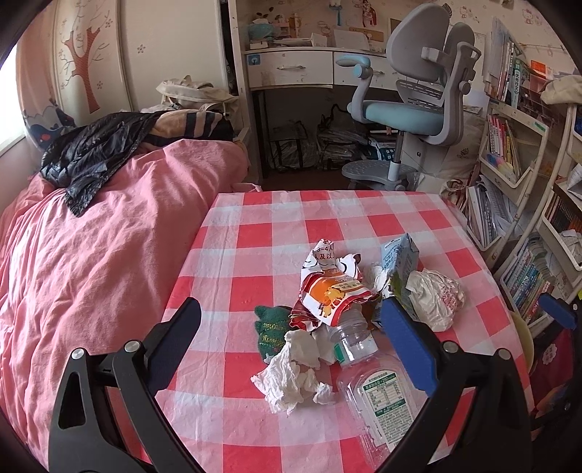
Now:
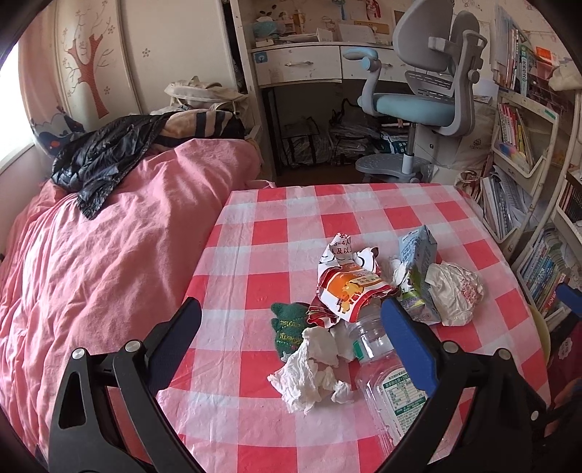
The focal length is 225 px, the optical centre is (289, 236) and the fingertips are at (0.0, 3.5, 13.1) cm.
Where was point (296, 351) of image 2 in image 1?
[279, 353]
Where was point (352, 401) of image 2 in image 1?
[334, 403]
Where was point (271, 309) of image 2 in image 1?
[255, 312]
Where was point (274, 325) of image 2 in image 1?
[257, 328]
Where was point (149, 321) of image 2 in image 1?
[136, 321]
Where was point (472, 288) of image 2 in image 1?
[452, 295]
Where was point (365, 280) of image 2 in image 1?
[346, 285]
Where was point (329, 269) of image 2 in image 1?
[312, 274]
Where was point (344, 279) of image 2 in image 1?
[326, 285]
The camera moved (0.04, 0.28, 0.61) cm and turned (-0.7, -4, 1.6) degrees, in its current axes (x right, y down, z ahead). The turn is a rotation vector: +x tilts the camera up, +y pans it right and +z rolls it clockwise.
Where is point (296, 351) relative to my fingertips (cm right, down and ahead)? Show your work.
Match in image 1: (279, 353)
Lens distortion: too large to triangulate
Estimated depth ≈ 18.0 cm
Right of the camera ≈ 0.6 cm
Down from the camera ≈ 10.2 cm
Offset = (right, down, depth) − fingertips = (0.6, 10.2, 18.0) − (0.0, 3.5, 13.1) = (0.6, 6.7, 4.9) cm
If I closed now, would that point be between the fingertips? no
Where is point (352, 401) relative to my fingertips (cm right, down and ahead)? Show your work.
Match in image 1: (334, 403)
Lens distortion: too large to triangulate
Estimated depth ≈ 16.5 cm
Right of the camera ≈ 6.0 cm
Down from the camera ≈ 15.7 cm
Offset = (right, down, depth) − fingertips = (6.0, 15.7, 16.5) − (0.0, 3.5, 13.1) = (6.0, 12.2, 3.4) cm
If I closed now, would that point be between the fingertips? no
